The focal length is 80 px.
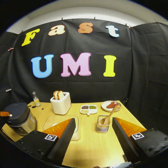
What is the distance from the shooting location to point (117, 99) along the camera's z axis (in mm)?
993

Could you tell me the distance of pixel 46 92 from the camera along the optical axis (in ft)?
2.816

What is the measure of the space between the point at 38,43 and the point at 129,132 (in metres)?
1.159

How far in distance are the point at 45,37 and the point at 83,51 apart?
0.591 m

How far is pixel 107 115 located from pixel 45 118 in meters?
0.508

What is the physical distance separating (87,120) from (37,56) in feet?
3.158

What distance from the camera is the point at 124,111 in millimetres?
569

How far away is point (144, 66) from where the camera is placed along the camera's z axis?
721mm

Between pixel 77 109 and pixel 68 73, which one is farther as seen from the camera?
pixel 68 73

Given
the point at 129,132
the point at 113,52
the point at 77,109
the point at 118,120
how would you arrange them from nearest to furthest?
the point at 129,132 → the point at 118,120 → the point at 77,109 → the point at 113,52

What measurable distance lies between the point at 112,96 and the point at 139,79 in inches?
18.19

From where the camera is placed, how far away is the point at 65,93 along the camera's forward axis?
713 millimetres

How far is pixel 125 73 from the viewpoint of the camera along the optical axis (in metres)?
0.935

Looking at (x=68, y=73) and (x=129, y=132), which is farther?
(x=68, y=73)

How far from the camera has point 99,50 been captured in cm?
83.8

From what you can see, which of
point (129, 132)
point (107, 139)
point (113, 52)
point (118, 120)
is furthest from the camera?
point (113, 52)

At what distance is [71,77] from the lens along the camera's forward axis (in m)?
0.861

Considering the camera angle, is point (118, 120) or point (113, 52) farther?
point (113, 52)

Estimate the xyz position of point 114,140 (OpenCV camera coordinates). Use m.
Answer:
(0.158, 0.357, 0.271)

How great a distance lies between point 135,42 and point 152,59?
17.30 inches

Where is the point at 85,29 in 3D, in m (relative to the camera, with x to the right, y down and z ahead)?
(-0.011, -0.826, 0.745)

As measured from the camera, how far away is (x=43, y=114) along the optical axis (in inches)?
22.75

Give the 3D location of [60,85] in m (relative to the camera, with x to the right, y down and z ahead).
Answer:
(-0.278, 0.019, 0.864)
